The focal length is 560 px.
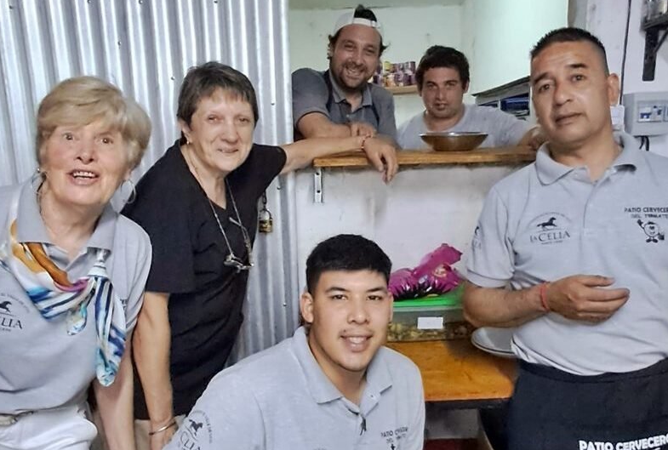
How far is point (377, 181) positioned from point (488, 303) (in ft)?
2.03

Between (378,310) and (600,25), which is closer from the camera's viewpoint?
(378,310)

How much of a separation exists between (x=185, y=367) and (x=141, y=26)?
101cm

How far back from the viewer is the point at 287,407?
3.45ft

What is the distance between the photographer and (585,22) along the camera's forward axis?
1.77 m

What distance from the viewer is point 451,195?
187 cm

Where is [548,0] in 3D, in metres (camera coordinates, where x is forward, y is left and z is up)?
(2.98, -1.14, 1.20)

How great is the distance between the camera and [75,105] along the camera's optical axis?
1.10 metres

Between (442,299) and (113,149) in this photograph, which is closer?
(113,149)

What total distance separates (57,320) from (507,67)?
342cm

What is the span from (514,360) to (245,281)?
2.63ft

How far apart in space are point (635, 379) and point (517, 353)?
264 millimetres

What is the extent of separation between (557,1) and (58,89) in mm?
2565

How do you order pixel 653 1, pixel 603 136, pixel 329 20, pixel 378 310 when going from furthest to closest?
1. pixel 329 20
2. pixel 653 1
3. pixel 603 136
4. pixel 378 310

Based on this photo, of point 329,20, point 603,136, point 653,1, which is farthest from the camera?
point 329,20

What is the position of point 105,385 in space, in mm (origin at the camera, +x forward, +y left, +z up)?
(1221, 495, -348)

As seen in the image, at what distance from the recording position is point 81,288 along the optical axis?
1.13m

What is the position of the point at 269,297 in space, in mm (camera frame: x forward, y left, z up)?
(1868, 214, -240)

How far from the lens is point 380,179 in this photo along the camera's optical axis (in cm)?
184

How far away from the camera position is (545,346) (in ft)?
4.35

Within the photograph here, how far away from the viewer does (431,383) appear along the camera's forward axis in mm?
1485

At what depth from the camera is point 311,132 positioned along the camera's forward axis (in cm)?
178

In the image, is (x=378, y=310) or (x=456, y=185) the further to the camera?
(x=456, y=185)
